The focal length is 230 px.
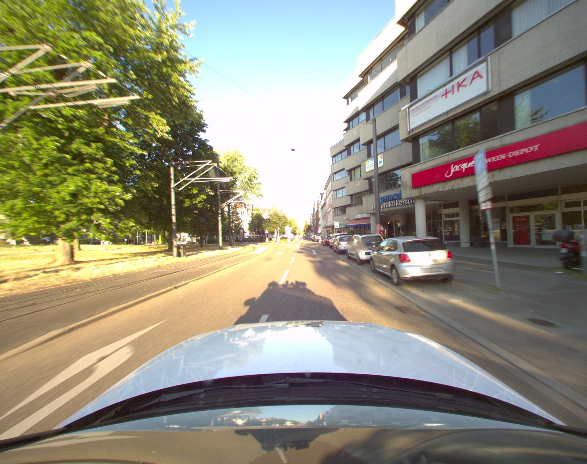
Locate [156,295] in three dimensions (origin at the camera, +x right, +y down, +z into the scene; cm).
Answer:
(-373, 174, 639)

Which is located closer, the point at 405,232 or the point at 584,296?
the point at 584,296

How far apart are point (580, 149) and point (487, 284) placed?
6.82 metres

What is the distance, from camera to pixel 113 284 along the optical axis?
27.4 ft

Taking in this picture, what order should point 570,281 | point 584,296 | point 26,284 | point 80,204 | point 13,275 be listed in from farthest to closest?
point 80,204 > point 13,275 > point 26,284 > point 570,281 > point 584,296

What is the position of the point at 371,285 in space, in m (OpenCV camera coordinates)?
(2.45, 1.66, 7.02)

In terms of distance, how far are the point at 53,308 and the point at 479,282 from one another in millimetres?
10763

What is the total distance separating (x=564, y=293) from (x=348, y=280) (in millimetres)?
5056

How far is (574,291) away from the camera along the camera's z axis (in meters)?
4.83

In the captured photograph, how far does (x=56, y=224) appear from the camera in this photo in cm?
1133

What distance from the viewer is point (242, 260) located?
50.9 feet

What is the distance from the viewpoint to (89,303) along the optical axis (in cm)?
558

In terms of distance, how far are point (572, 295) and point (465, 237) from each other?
1344 centimetres

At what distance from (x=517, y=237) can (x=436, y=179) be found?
23.7 ft

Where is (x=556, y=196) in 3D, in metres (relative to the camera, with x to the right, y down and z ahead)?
(14.96, -2.00, 12.37)

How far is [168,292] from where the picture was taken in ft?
22.6

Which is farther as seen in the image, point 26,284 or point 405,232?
point 405,232

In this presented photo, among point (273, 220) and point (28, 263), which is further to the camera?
point (273, 220)

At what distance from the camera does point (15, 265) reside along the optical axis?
40.9 feet

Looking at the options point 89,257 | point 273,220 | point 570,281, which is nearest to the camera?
point 570,281

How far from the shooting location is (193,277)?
9.14 meters

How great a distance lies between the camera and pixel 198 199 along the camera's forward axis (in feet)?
71.4

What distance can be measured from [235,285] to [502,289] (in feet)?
24.1
